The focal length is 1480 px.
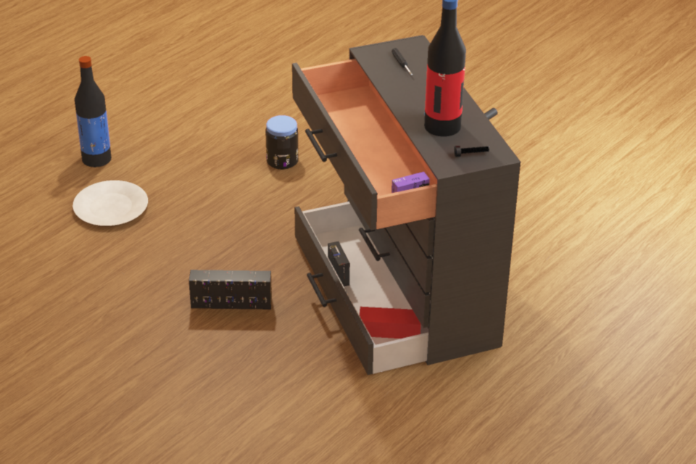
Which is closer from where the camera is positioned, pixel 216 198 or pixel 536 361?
pixel 536 361

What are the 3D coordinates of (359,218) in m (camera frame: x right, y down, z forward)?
(0.028, -0.031, 3.455)

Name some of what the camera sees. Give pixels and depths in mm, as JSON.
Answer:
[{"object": "jar", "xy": [282, 142], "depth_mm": 3735}, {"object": "box", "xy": [230, 289], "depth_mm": 3333}]

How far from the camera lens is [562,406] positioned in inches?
123.46

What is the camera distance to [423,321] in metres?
3.15

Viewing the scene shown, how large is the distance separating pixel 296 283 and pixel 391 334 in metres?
0.29

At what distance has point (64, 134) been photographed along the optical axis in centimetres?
390.9

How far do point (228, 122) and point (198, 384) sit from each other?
1.00 meters

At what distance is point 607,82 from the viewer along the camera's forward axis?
13.559 feet

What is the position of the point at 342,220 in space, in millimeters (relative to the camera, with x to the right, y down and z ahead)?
(-13, -29, 3575)

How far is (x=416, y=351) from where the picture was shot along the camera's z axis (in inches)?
126.25

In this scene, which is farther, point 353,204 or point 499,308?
point 353,204

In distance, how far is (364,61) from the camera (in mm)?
3259

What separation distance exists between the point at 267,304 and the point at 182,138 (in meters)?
0.72

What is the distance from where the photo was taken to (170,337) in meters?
3.29

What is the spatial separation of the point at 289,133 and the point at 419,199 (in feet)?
2.81

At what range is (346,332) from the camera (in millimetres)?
3287

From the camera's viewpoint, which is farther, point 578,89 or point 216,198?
point 578,89
